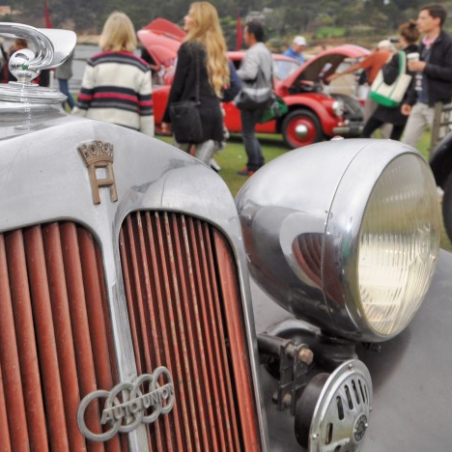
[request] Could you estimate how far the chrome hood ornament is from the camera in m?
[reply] 1.6 meters.
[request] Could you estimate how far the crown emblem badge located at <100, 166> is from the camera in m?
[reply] 1.5 meters.
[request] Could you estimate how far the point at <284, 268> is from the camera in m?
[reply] 1.8 meters.
